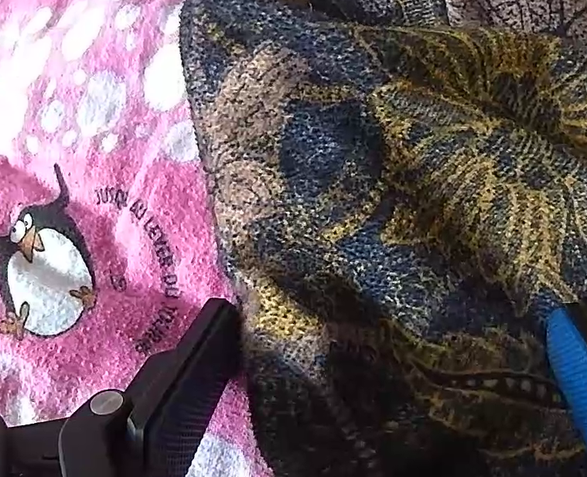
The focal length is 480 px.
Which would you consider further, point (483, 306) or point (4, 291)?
point (4, 291)

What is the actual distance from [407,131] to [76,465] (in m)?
0.09

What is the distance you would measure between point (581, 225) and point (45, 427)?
120 mm

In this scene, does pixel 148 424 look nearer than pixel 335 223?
Yes

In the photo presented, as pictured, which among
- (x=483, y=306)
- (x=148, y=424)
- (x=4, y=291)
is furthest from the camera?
(x=4, y=291)

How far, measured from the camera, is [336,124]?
10.4 cm

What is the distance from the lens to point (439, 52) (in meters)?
0.10

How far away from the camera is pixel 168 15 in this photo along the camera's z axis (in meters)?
0.15

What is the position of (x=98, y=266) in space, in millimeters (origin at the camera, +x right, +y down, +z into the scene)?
(-56, 9, 127)

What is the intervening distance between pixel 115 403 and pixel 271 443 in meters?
0.03

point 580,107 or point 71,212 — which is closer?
point 580,107

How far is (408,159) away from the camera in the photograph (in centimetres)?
10.2

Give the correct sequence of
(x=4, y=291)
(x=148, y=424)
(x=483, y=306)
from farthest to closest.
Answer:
(x=4, y=291) → (x=483, y=306) → (x=148, y=424)

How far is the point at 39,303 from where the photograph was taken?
12.1cm

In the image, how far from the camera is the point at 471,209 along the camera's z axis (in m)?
0.10

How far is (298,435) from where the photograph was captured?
3.35 inches

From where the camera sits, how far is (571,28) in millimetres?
102

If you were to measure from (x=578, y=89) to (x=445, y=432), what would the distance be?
0.09 metres

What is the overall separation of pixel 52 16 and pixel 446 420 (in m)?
0.20

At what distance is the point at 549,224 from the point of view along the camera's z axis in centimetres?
9.6

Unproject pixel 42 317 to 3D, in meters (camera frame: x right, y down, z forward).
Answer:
(-0.071, 0.023, 0.119)

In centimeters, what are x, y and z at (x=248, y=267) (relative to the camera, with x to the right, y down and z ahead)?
(-1.0, 0.6, 10.7)

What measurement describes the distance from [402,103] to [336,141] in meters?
0.02
